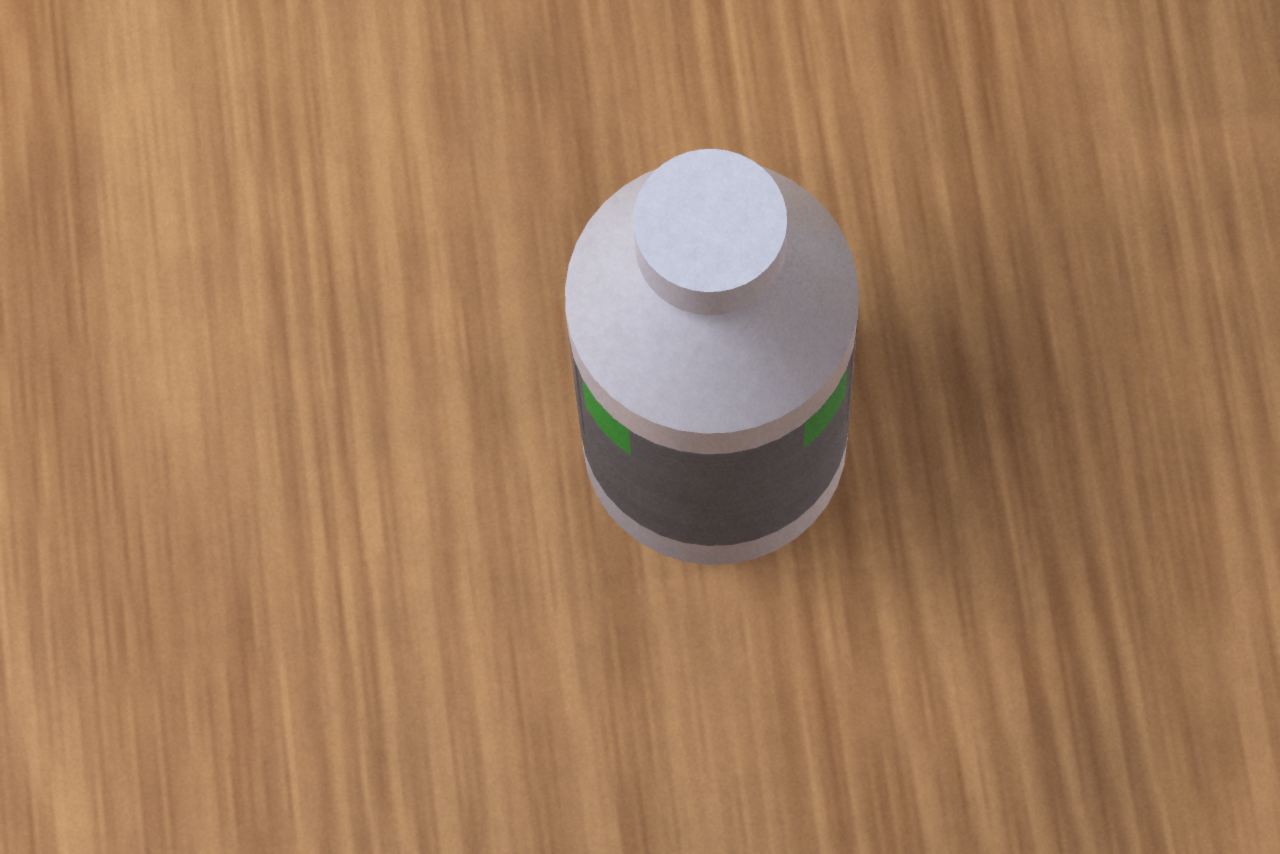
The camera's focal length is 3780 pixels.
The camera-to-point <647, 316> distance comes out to 75.3 cm.
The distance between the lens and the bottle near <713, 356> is 75.3 cm.
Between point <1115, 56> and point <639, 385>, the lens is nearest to point <639, 385>.
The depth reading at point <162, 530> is 86.0 cm.
